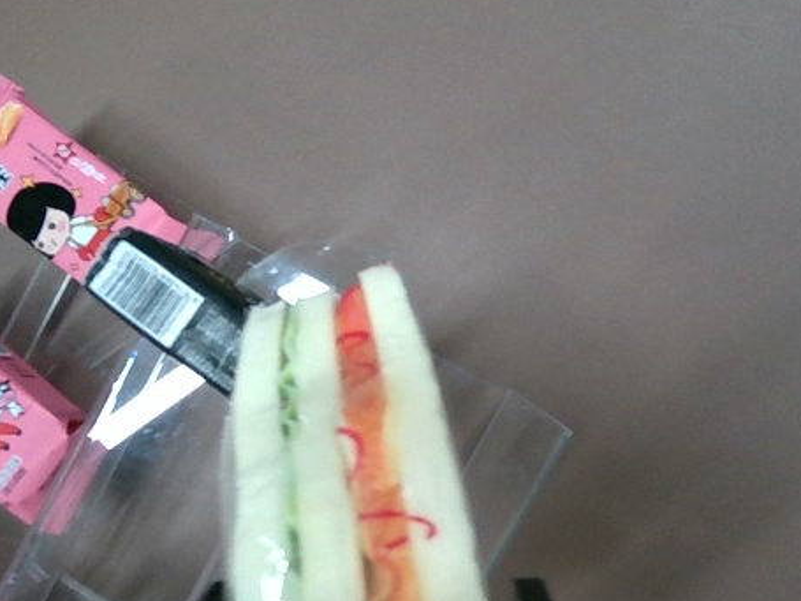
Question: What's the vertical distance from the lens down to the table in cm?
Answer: 35.4 cm

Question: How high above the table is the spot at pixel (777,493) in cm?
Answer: 0.0 cm

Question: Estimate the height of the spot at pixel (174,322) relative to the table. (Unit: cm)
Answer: 14.3 cm

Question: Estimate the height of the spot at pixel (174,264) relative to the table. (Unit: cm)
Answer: 14.1 cm

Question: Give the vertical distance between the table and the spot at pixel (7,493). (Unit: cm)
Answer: 6.4 cm

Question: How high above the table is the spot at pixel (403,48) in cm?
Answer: 0.0 cm

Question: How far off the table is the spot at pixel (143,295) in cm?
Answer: 14.3 cm

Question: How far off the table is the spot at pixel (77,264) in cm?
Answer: 6.6 cm

